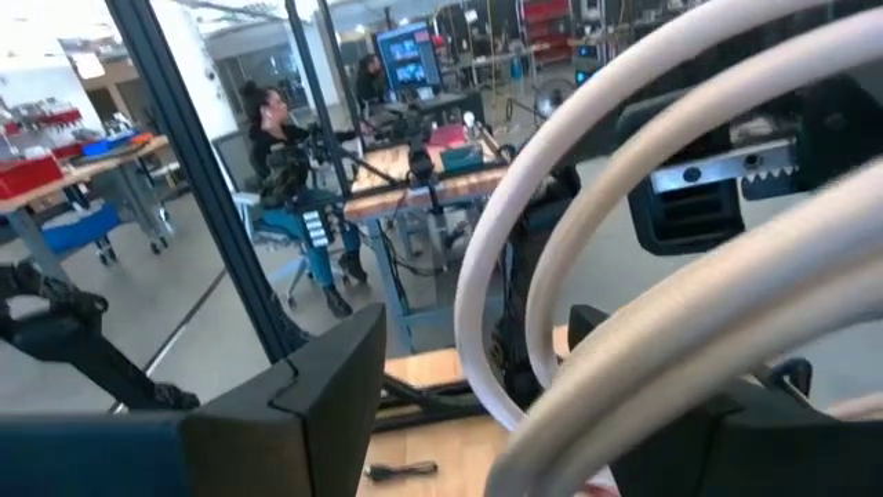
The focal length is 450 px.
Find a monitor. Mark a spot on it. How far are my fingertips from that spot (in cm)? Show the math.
Where the fingertips would meet: at (483, 322), depth ≈ 10.9 cm
Monitor: at (406, 49), depth ≈ 317.0 cm
Forward = object depth - fingertip depth = 317.0 - 10.9 = 306.1 cm
Right of the fingertips ≈ -24.5 cm
Down from the fingertips ≈ -141.3 cm
Straight-line distance = √(forward² + right² + down²) = √(306.1² + (-24.5)² + (-141.3)²) = 338.0 cm
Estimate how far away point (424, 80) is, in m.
3.225
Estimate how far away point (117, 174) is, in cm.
430.9
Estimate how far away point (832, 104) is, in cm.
14.8
